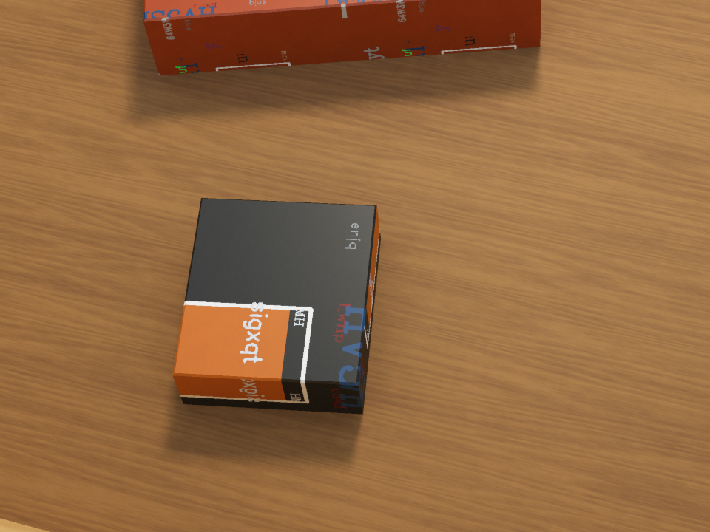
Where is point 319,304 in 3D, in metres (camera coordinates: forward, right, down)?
(0.702, -0.014, 0.015)

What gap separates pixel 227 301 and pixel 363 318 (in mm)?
55

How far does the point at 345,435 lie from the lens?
2.310 ft

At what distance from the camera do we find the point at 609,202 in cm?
74.7

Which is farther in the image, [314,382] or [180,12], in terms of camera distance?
[180,12]

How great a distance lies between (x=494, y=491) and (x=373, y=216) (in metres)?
0.120

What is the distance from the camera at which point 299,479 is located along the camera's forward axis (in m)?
0.696

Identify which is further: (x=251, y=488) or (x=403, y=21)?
(x=403, y=21)

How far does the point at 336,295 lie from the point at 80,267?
118mm

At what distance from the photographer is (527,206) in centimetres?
74.9

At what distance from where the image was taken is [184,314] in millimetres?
704

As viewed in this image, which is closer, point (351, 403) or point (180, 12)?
point (351, 403)

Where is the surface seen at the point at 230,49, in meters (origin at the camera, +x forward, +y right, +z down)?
(0.781, -0.054, -0.094)

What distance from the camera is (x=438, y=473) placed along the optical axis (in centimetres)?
69.3

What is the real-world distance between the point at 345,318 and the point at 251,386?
0.045 metres

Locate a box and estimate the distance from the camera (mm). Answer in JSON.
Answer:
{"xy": [279, 306], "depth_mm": 703}

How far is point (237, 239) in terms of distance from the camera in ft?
2.360

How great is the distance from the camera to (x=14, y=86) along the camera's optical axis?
2.623 feet
